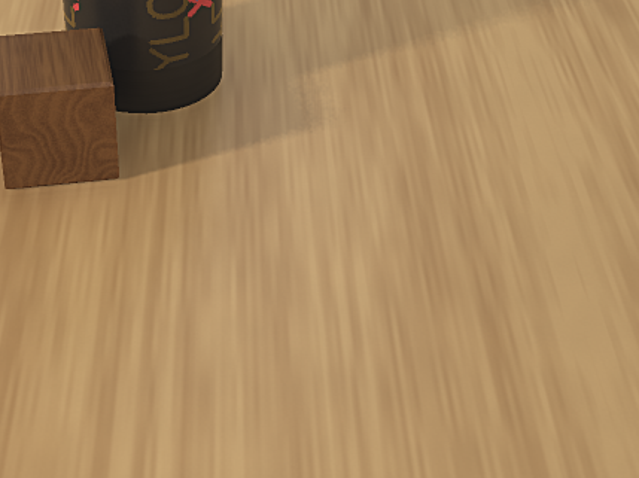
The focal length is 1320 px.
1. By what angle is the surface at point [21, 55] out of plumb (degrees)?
Around 90°.
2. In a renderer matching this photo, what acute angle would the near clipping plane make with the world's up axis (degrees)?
Around 38°.
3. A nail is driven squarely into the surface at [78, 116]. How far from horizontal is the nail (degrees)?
Around 0°.
